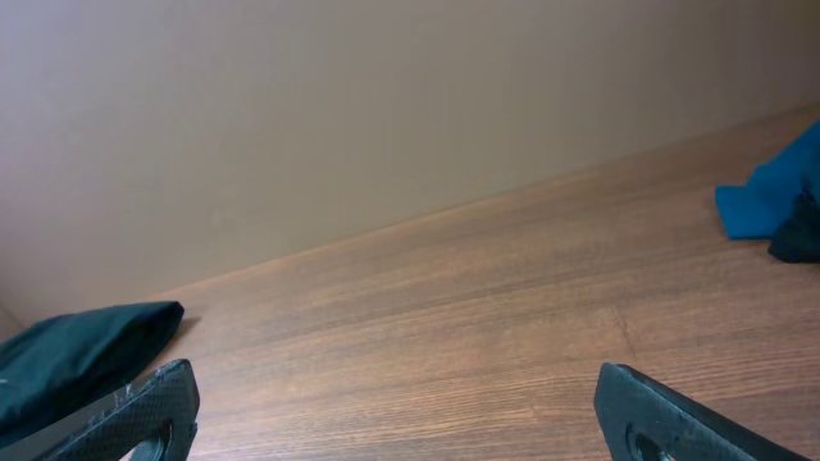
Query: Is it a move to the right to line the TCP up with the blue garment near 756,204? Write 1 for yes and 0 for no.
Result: 1
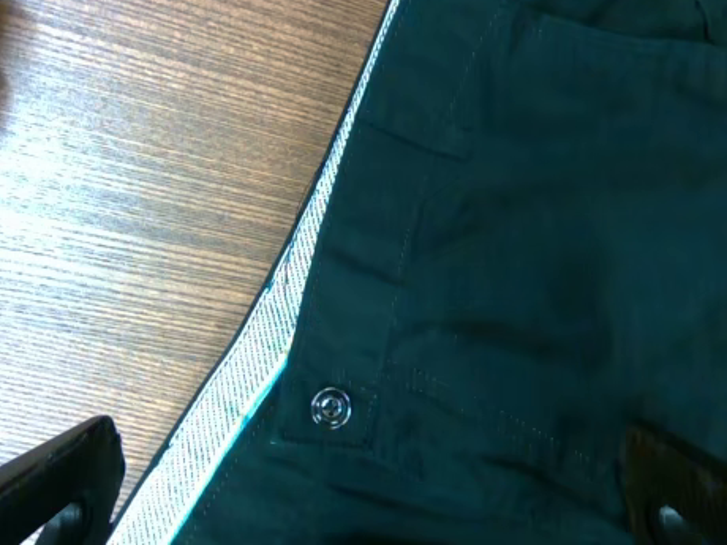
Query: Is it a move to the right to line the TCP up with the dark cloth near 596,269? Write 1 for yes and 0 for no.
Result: 1
